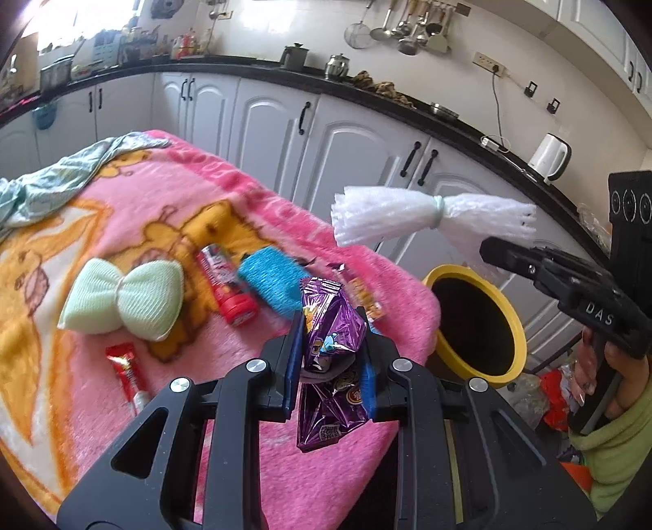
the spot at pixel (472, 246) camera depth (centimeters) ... 15.9
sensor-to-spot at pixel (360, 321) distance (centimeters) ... 10.0
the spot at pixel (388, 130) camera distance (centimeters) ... 68.6
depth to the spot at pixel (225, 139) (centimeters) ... 100.7
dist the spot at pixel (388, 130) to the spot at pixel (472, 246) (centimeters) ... 66.1
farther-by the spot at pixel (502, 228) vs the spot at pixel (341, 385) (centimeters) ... 3.4
